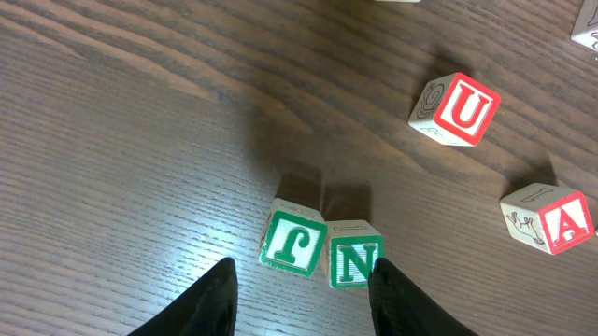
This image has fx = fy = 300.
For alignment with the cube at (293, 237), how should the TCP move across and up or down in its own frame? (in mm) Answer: Move 3 millimeters left and 29 millimeters down.
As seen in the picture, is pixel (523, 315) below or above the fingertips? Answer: Pixel (523, 315) appears below the fingertips in the picture.
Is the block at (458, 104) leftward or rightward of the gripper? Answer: Pretty sure it's right.
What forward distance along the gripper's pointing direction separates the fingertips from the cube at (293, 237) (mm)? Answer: The cube at (293, 237): 55 millimeters.
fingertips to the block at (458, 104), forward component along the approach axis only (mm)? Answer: About 88 millimeters, forward only.
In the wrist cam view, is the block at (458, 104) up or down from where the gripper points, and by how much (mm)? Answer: Should be 33 millimeters up.
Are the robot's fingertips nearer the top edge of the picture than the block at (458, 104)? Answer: No.
